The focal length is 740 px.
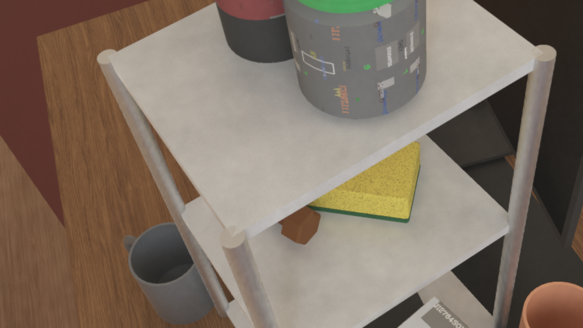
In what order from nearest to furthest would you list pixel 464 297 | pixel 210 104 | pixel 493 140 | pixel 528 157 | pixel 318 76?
1. pixel 318 76
2. pixel 210 104
3. pixel 528 157
4. pixel 464 297
5. pixel 493 140

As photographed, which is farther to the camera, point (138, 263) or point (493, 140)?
point (493, 140)

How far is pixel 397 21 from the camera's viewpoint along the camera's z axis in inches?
16.50

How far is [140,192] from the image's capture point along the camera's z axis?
1.007 metres

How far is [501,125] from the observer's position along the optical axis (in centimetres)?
85.4

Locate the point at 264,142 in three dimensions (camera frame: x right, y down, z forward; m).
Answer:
(-0.018, -0.014, 0.480)

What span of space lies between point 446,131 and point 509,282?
307mm

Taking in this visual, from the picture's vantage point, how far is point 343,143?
18.51 inches

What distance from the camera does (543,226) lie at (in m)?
0.885

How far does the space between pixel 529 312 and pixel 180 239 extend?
1.303 feet

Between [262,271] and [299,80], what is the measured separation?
22.8cm

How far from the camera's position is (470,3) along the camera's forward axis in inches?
21.02

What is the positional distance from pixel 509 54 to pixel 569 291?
0.320 metres

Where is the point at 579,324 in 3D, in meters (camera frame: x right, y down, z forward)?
(0.291, 0.162, 0.748)

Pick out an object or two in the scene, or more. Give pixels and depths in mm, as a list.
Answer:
- mug (166, 265): 909 mm

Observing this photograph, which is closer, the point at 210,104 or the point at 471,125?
the point at 210,104

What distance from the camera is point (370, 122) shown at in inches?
18.82

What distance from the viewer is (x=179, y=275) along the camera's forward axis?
0.911m
